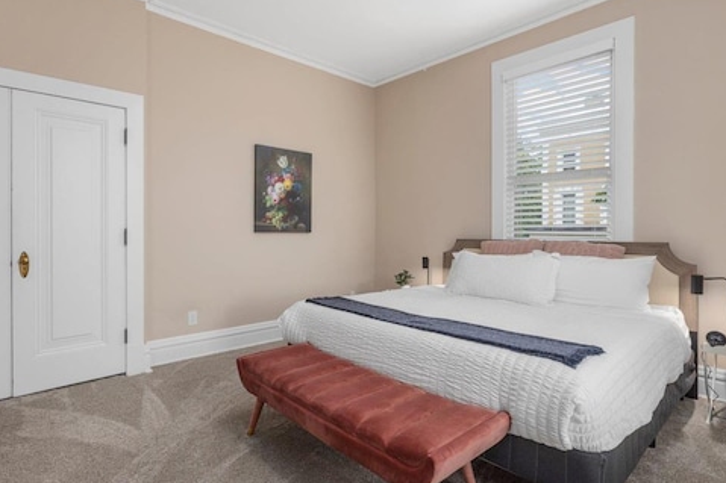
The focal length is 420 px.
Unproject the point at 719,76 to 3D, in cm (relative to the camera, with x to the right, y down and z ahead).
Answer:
(230, -108, 296)

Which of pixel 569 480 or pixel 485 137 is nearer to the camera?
pixel 569 480

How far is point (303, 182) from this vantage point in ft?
14.3

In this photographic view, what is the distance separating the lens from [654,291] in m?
3.12

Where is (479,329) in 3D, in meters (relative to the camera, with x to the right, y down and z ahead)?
(0.57, 0.44, 2.15)

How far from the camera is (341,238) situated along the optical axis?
4.81 metres

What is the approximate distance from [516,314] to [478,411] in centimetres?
103

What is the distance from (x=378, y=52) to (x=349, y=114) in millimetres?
797

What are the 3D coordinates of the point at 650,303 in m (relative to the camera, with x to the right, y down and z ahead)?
(1.99, 0.43, 3.15)

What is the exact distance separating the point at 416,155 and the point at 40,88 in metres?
3.47

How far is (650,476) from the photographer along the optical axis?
6.60 feet

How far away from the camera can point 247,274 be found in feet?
12.9

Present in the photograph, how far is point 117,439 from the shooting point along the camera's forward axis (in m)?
2.09

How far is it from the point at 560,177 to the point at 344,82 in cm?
254

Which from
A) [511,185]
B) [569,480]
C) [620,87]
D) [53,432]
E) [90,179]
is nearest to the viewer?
[569,480]

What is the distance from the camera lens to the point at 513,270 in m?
3.10

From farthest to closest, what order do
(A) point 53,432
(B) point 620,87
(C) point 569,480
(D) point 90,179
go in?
(B) point 620,87 > (D) point 90,179 > (A) point 53,432 > (C) point 569,480

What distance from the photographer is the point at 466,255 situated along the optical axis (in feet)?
11.6

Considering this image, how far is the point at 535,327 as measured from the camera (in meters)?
2.22

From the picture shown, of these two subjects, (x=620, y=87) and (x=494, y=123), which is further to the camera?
(x=494, y=123)

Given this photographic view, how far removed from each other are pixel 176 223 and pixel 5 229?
1.18m

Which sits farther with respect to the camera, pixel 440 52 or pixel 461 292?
pixel 440 52

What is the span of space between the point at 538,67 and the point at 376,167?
6.76ft
